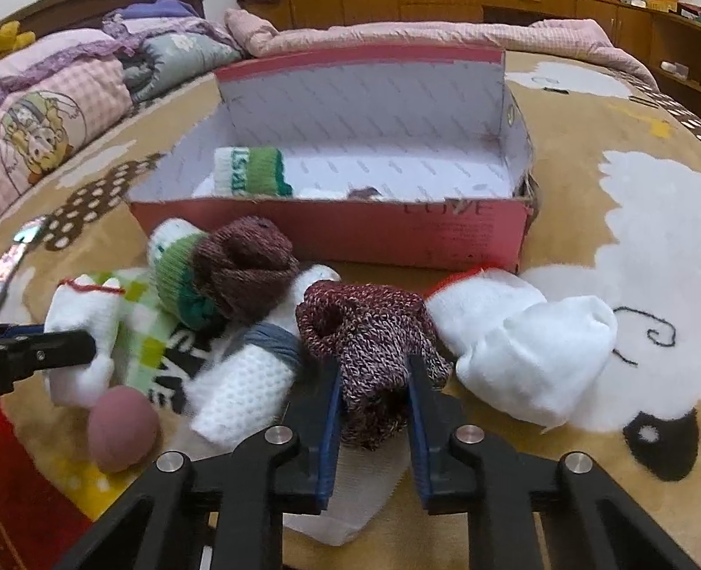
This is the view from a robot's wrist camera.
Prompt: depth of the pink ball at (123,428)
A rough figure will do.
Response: 15cm

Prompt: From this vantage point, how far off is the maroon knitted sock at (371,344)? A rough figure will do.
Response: 12cm

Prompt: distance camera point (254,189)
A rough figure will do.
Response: 23cm

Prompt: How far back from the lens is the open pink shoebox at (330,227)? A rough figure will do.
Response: 19cm

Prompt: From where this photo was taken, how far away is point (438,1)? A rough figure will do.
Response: 167cm

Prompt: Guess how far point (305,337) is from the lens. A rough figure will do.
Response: 14cm

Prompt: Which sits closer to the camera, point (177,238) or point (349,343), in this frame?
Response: point (349,343)

